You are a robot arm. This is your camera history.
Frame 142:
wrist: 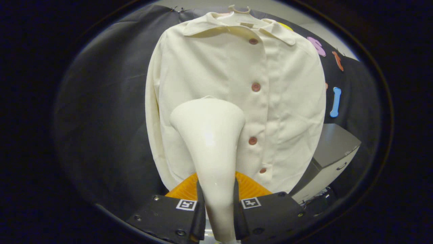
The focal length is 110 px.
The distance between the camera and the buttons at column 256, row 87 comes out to 6.3in.
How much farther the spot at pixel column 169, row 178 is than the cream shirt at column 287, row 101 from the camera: 3.4in.
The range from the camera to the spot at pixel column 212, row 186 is 3.8in.
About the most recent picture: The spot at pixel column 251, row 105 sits 6.7in from the camera.
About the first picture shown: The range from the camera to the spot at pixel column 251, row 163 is 7.7in.
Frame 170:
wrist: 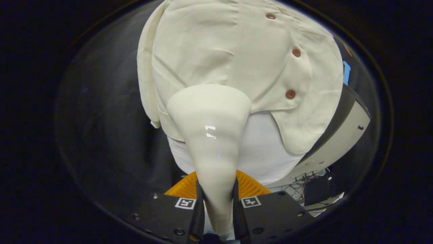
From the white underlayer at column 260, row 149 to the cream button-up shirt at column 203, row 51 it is 8.5in.
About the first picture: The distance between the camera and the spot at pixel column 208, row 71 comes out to 6.3in.
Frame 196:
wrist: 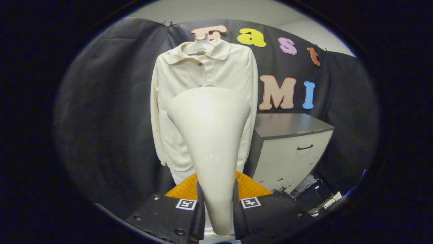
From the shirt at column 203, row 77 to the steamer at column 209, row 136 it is 12.3in.
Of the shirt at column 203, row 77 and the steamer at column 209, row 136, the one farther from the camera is the shirt.
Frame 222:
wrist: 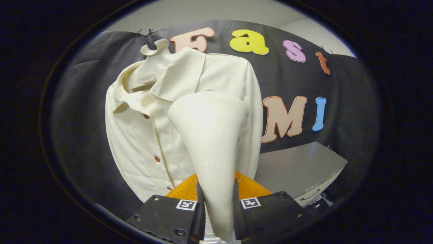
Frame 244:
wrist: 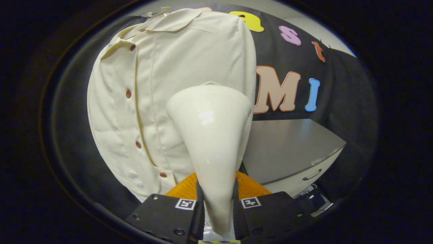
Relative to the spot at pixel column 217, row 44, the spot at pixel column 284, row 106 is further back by 20.1in.
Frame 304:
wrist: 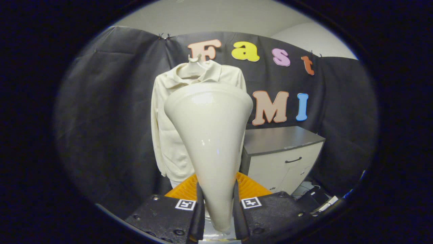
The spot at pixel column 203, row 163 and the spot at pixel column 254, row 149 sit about 15.7in from each other.
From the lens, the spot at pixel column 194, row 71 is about 15.8in away.
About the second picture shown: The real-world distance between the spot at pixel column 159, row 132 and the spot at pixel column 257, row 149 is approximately 15.1in.
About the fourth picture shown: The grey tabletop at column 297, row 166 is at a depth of 13.7in.
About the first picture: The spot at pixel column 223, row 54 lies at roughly 5.7in from the camera.
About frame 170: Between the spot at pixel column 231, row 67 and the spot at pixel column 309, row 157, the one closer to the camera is the spot at pixel column 231, row 67.
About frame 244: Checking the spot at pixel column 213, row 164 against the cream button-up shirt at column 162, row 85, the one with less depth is the spot at pixel column 213, row 164.
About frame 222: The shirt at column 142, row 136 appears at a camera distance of 7.1in.
